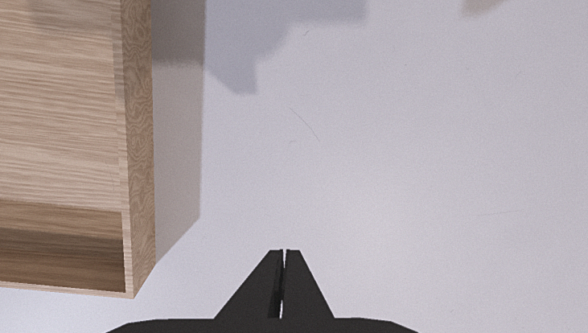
Operator: How far back from the lens is the spot at pixel 261,33?
Robot: 0.18 m.
Operator: Can you tell how far the spot at pixel 192,45 is from the camera?
Robot: 0.18 m.
Operator: Give me the range from the camera to the spot at pixel 363,105.
Robot: 0.19 m.
Operator: In the actual world, the spot at pixel 425,16 is how far from the spot at pixel 261,33?
Robot: 0.08 m.
Operator: What's the camera's distance to the spot at pixel 10,129?
Robot: 0.20 m.
